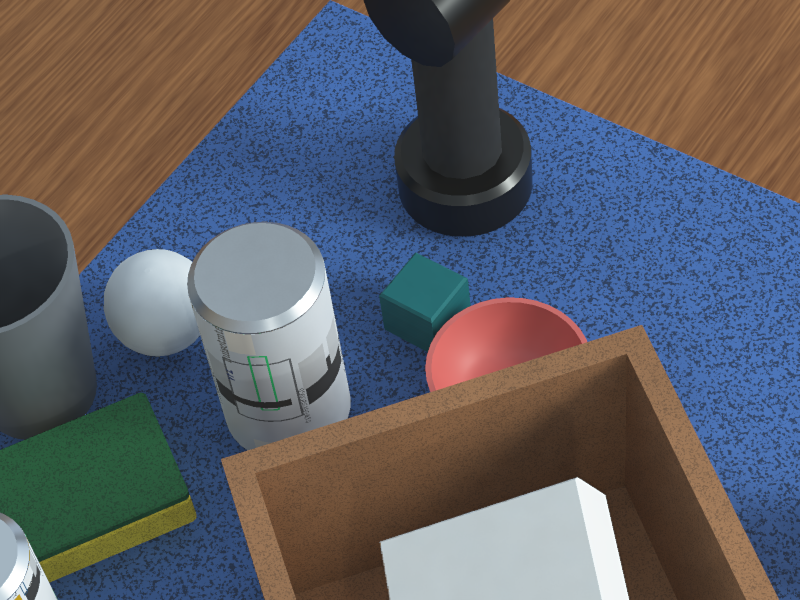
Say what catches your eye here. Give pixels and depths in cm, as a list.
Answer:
- can (269, 332): 89.9 cm

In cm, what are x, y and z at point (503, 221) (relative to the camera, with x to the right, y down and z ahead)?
(5.7, -4.3, 106.4)

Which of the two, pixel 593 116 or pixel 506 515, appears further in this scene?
pixel 593 116

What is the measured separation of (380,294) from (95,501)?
182mm

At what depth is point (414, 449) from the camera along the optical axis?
877 mm

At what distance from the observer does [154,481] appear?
0.960 metres

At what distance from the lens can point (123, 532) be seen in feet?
3.137

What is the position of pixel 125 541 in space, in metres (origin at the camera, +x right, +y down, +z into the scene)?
(-0.137, 0.120, 0.963)

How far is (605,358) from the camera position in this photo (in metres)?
0.870

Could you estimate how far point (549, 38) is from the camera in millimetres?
2054

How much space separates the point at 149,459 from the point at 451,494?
159 mm

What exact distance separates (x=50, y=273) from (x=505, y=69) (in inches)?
43.32

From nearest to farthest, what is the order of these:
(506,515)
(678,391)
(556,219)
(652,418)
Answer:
1. (506,515)
2. (652,418)
3. (678,391)
4. (556,219)

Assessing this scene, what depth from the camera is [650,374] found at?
863 millimetres

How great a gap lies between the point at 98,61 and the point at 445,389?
4.288 ft

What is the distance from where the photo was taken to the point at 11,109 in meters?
2.061

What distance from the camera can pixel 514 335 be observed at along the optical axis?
1014mm
